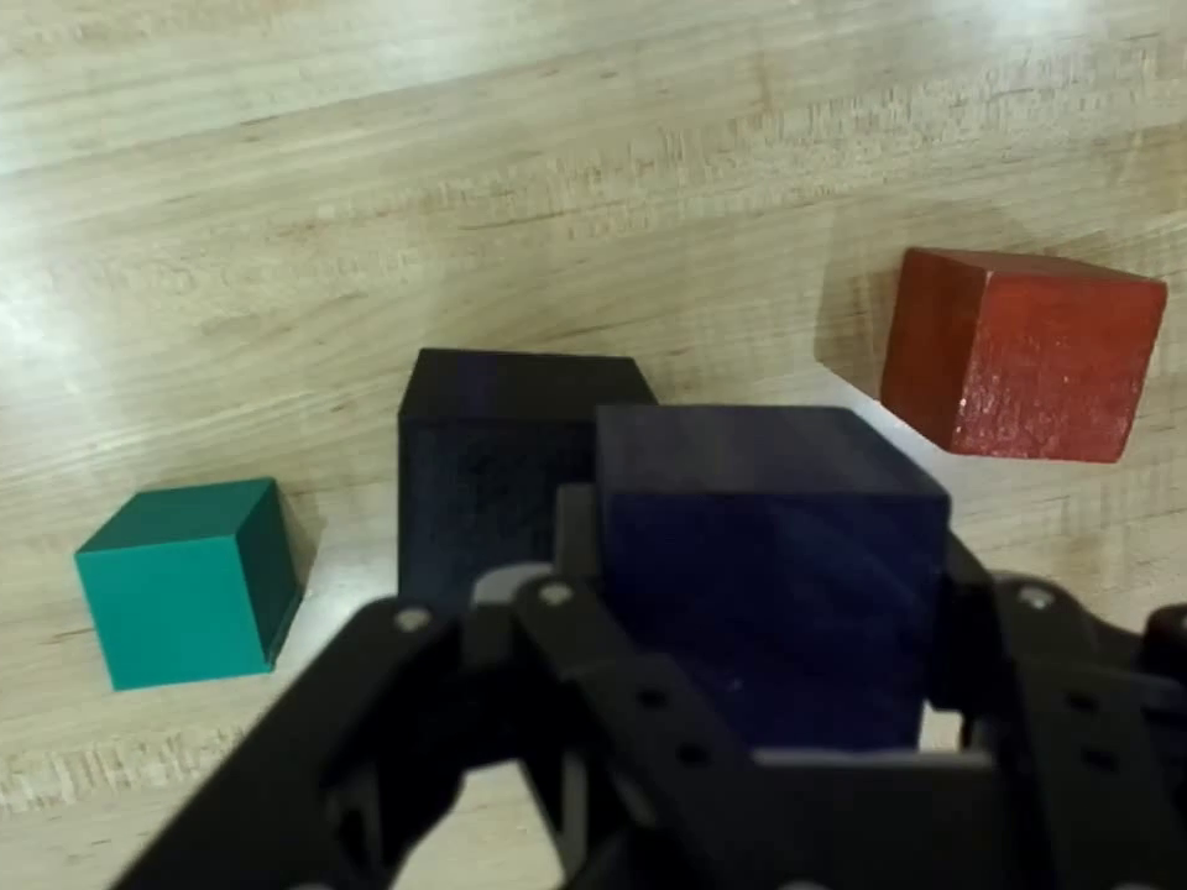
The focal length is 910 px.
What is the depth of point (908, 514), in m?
0.133
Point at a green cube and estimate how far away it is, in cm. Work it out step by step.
Position in the image: (183, 564)
Endpoints: (85, 596), (295, 571)
Size in the image = sqrt((295 - 85)^2 + (596 - 571)^2) = 211 px
Real size ≈ 6.1 cm
Distance = focal length * real size / size in the image = 910 * 6.1 / 211 = 26.3 cm
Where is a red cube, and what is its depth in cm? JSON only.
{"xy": [1024, 331], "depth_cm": 23.4}
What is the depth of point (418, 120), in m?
0.257
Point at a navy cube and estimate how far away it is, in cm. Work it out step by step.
Position in the image: (770, 514)
Endpoints: (605, 575), (937, 580)
Size in the image = sqrt((937 - 605)^2 + (580 - 575)^2) = 332 px
Real size ≈ 5.0 cm
Distance = focal length * real size / size in the image = 910 * 5.0 / 332 = 13.7 cm
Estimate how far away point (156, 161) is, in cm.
25.6
